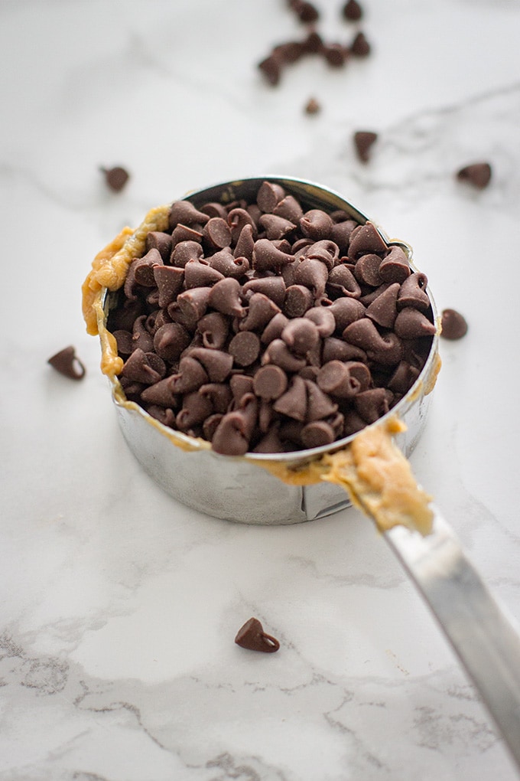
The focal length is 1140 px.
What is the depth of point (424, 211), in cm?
30.3
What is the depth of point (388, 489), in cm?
22.5
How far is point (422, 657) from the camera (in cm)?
24.2
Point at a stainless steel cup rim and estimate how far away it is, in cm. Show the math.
Pixel: (311, 200)
Edges: (292, 465), (299, 179)
Apparent size = sqrt((299 - 292)^2 + (465 - 179)^2) = 286 px
True size: about 6.8 cm
Distance = focal length * true size / apparent size = 1140 * 6.8 / 286 = 27.1 cm
